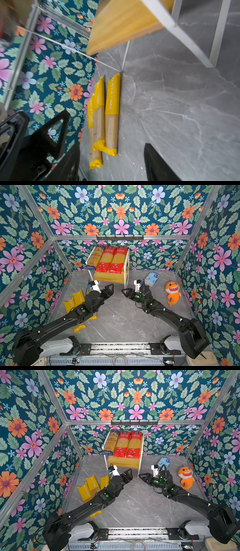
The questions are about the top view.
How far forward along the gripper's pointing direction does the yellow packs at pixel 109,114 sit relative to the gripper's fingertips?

About 250 millimeters.

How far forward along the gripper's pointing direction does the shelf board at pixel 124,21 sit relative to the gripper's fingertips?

About 156 millimeters.

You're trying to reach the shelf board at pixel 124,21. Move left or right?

I'm going with right.

